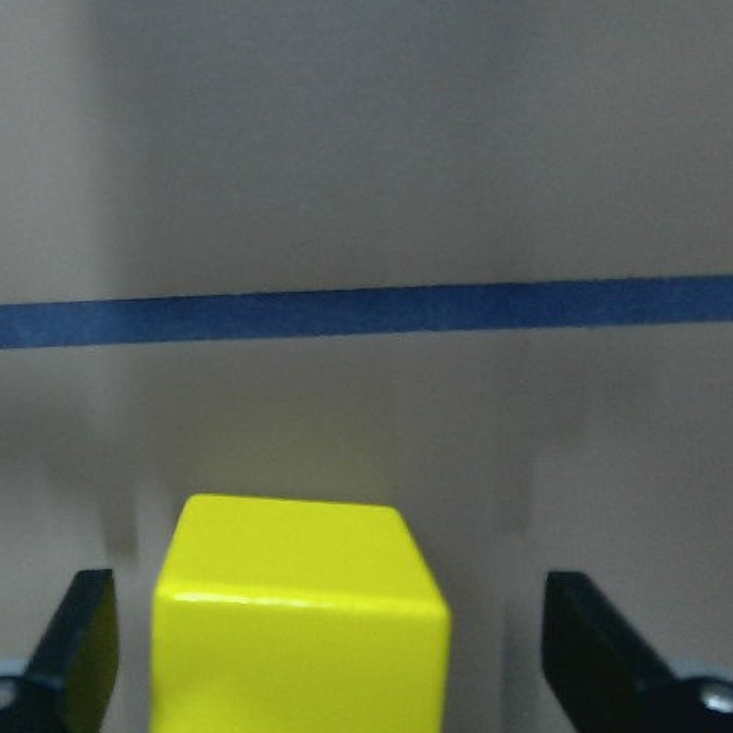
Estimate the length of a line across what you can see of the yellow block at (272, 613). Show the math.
True size ≈ 5.2 cm
Opposite edges: (152, 613), (450, 613)
Size in the image = 450 - 152 = 298 px
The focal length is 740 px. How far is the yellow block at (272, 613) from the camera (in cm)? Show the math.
Depth = focal length × true size / size in the image = 740 × 5.2 / 298 = 12.9 cm
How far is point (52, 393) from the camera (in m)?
0.175
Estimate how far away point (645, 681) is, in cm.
10.0
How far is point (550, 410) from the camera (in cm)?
17.4
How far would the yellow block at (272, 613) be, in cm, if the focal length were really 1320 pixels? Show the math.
Depth = focal length × true size / size in the image = 1320 × 5.2 / 298 = 23.0 cm
